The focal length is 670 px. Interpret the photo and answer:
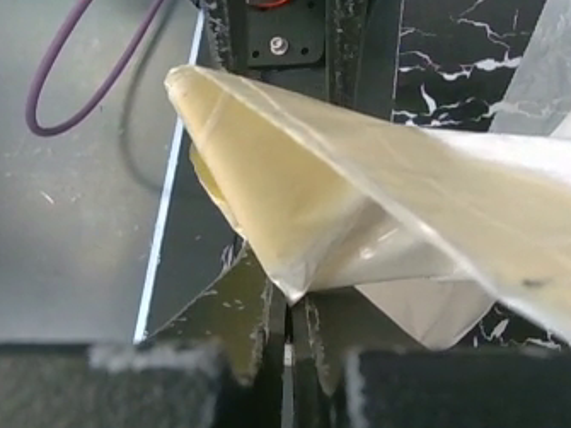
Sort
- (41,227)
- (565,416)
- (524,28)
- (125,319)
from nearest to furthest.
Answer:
(565,416) → (524,28) → (125,319) → (41,227)

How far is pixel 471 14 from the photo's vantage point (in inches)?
17.96

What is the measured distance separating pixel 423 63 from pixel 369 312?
0.395 m

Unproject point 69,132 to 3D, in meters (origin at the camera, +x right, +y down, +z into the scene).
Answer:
(-0.183, -0.070, 0.563)

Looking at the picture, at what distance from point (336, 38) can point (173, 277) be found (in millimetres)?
350

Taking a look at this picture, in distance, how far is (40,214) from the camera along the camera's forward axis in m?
0.550

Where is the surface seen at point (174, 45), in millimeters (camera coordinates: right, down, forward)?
(-92, -141, 547)

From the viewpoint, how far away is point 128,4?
579 millimetres

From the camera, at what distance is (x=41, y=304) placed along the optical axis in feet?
1.721

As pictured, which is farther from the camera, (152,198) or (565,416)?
(152,198)

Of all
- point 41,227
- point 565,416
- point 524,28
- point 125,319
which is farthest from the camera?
point 41,227

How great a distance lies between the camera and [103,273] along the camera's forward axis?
0.511 meters

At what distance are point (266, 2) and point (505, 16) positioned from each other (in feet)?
0.594

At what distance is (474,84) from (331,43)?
308mm

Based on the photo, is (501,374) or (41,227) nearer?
(501,374)

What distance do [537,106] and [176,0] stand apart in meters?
0.312

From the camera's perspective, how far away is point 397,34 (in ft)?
1.554

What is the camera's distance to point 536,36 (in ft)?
1.424

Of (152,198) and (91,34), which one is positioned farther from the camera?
(91,34)

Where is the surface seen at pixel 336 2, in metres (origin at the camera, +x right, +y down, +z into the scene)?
(0.012, -0.050, 0.154)

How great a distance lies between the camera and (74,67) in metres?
0.582

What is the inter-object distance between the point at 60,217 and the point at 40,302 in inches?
2.67

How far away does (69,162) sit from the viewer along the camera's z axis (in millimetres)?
554
